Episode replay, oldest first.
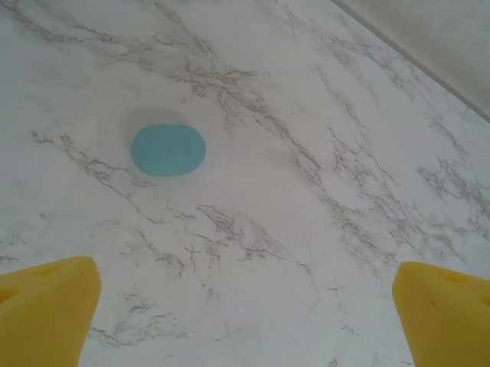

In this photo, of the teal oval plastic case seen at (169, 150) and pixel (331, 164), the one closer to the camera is the teal oval plastic case seen at (169, 150).
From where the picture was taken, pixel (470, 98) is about 51.4 cm away.
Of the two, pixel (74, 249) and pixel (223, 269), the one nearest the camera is pixel (74, 249).
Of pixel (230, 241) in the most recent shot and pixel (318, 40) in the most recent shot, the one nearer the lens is pixel (230, 241) in the most recent shot.
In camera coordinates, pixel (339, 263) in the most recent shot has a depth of 32.1 cm.
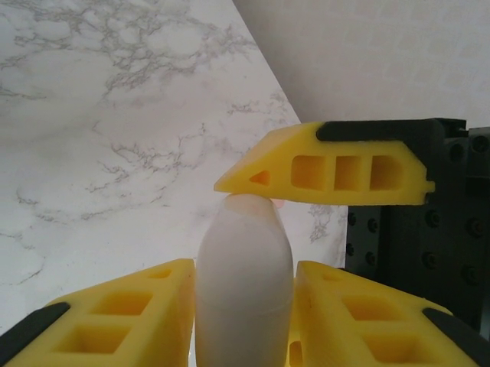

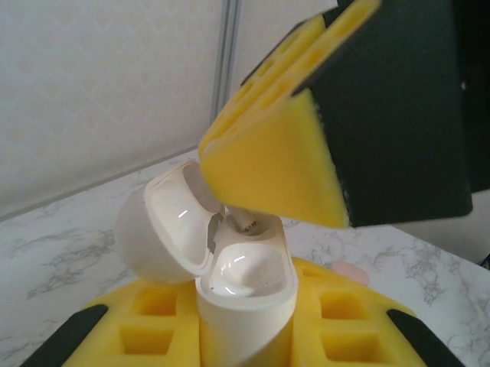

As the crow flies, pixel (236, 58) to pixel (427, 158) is 81.2 cm.
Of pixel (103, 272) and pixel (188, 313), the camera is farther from pixel (103, 272).
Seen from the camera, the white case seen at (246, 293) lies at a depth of 6.1 cm.
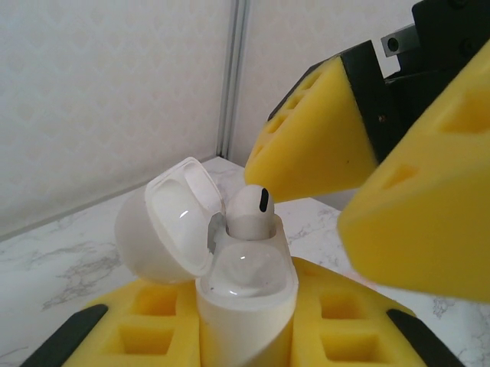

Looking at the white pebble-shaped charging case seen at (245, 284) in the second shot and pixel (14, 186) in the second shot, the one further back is pixel (14, 186) in the second shot.
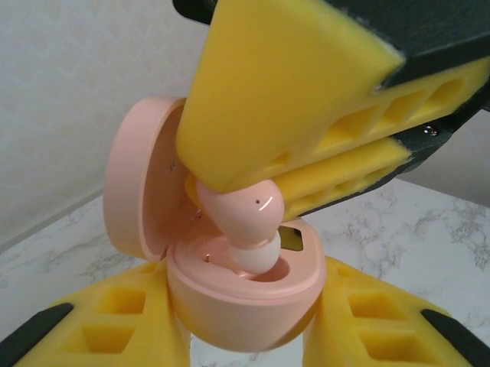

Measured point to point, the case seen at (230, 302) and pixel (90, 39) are 54.4 cm apart.
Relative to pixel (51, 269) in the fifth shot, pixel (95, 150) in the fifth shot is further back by 13.8 cm.
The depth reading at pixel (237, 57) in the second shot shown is 56.2 cm.
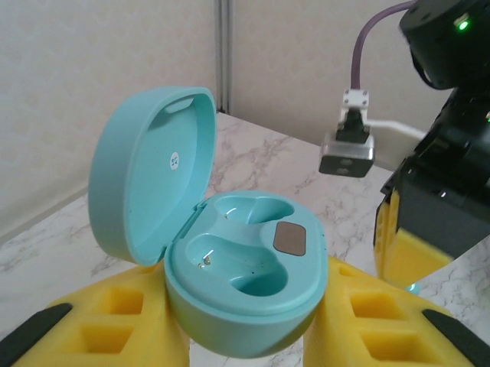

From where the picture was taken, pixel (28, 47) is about 44.4 cm away.
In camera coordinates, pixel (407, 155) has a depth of 22.6 cm.
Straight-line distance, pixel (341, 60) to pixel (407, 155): 55.1 cm.
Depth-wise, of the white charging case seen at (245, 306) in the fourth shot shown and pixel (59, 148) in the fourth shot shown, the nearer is the white charging case seen at (245, 306) in the fourth shot shown.
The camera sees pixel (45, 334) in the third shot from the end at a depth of 35.7 cm.
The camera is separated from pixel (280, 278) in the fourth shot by 6.3 cm.
